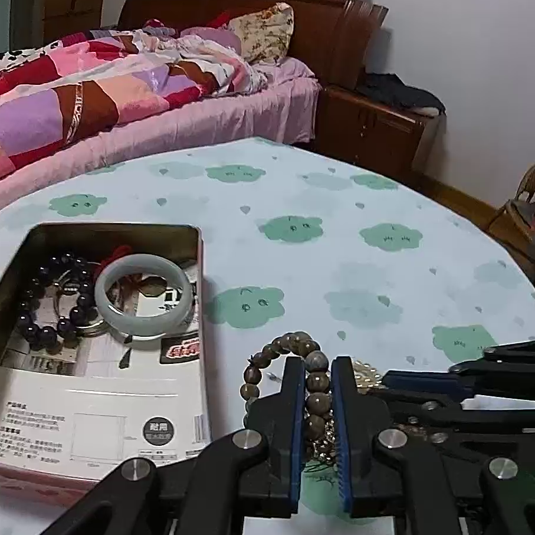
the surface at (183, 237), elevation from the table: 1.1 inches
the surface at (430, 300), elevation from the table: 0.0 inches
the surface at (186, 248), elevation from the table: 0.7 inches
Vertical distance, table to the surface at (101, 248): 0.7 inches
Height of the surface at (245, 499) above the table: 4.8 inches
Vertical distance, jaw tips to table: 3.7 inches
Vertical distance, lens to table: 8.0 inches
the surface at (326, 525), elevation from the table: 0.0 inches
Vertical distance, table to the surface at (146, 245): 0.8 inches
